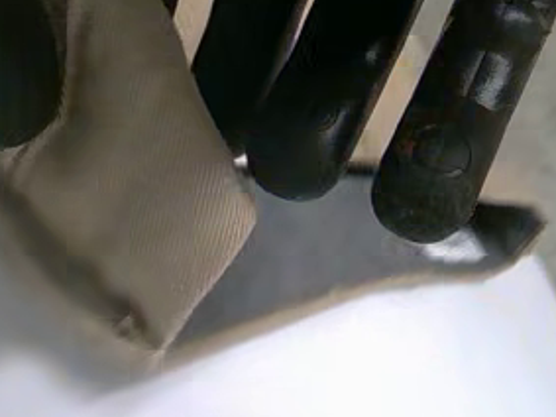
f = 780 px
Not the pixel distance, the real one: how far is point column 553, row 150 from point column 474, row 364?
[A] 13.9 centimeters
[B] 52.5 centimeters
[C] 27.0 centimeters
[C]
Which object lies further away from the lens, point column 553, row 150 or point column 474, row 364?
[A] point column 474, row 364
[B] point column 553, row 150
[B]
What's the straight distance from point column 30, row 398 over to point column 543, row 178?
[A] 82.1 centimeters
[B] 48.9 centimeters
[B]
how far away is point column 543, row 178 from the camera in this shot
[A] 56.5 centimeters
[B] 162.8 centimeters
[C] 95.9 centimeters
[A]
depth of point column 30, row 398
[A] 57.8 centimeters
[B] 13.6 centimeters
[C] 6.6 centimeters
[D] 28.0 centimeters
[B]
